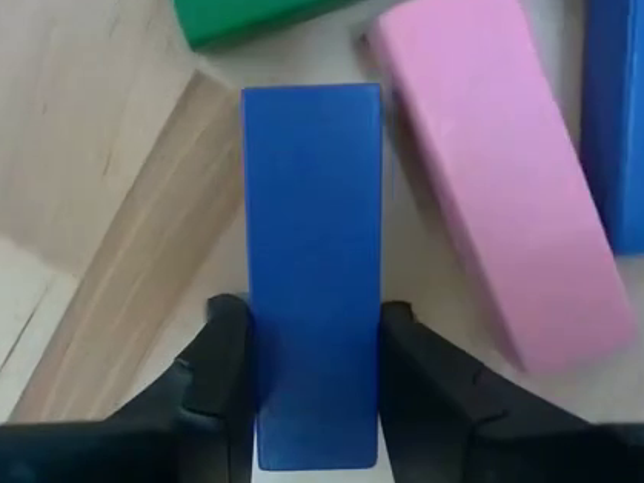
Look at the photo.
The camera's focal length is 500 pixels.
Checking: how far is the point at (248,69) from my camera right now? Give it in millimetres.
Its depth is about 97 millimetres.
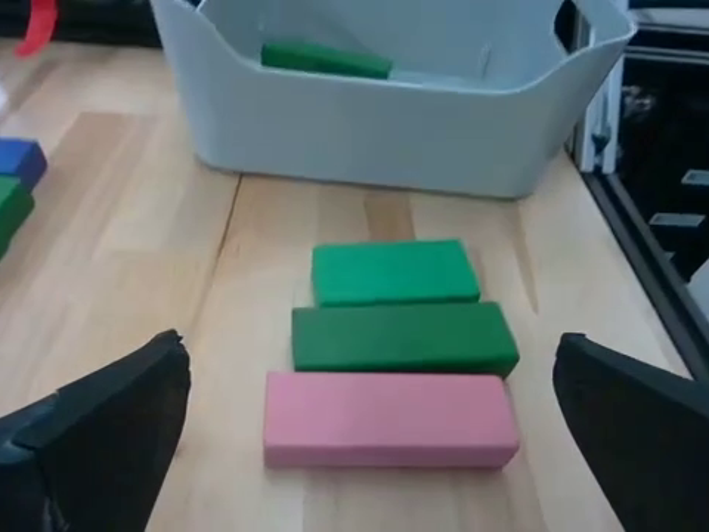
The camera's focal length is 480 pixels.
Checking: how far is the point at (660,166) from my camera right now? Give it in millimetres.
Its depth is about 385 millimetres.
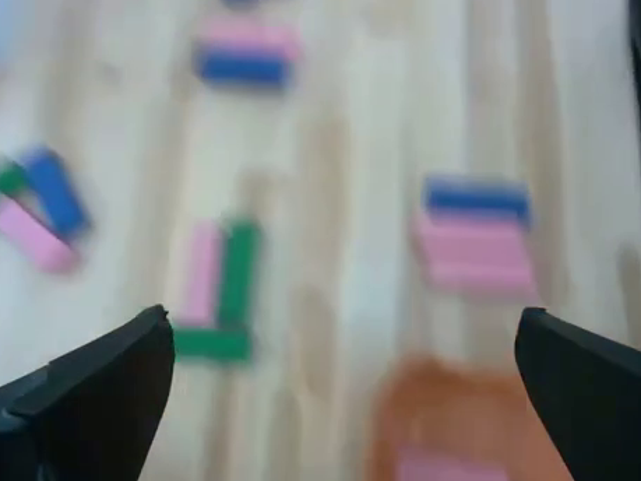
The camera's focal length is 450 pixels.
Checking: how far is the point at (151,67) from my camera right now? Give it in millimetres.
Its depth is about 392 millimetres.
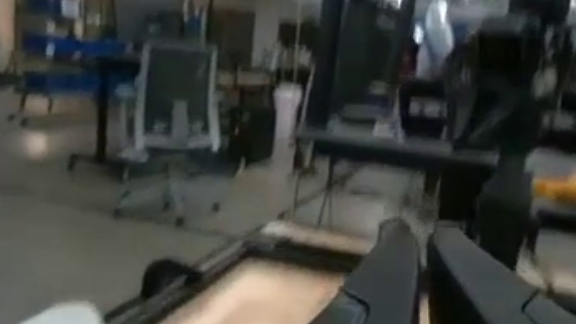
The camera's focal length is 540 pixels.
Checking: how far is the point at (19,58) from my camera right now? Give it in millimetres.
Its depth is about 5711 millimetres.
